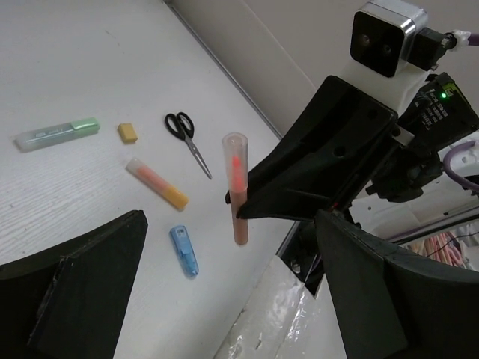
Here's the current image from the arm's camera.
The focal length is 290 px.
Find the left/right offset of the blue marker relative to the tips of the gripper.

left 9.6 cm

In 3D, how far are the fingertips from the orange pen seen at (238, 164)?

about 3.1 cm

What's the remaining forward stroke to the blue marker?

about 15.4 cm

